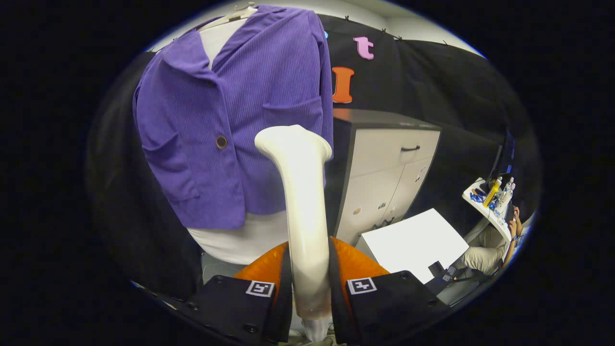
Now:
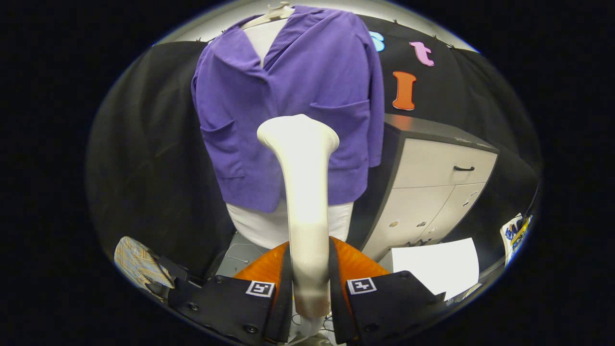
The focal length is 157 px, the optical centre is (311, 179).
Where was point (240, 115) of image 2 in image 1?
[185, 125]
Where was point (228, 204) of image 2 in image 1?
[190, 229]
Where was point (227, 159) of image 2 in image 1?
[177, 180]
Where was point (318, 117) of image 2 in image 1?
[273, 118]
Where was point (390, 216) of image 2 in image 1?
[352, 204]
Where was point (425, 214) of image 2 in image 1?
[383, 195]
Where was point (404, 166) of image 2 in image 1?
[358, 156]
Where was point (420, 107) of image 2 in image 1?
[358, 98]
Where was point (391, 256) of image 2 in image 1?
[365, 242]
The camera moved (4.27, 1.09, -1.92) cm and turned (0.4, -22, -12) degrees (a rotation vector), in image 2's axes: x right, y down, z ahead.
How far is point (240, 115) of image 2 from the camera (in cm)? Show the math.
Match in image 1: (185, 125)
Lens distortion: too large to triangulate
Depth ≈ 28.8 cm
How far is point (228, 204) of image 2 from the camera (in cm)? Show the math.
Match in image 1: (190, 229)
Lens distortion: too large to triangulate
Depth ≈ 42.7 cm
